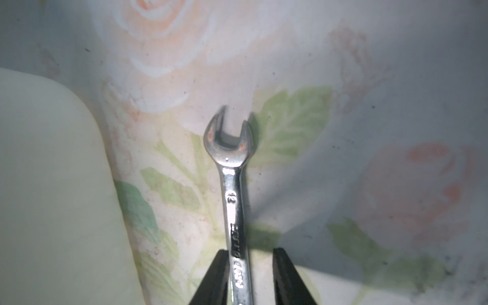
1. Is the wrench seen at x=229, y=158 left or right of the gripper, and by how much?
Probably 0.9 cm to the left.
2. What's the camera's distance to the wrench seen at x=229, y=158?
Estimated at 9.0 cm.
3. Work out whether, in its camera frame, the gripper shifts up or down to point straight at the wrench seen at x=229, y=158.
Should be up.
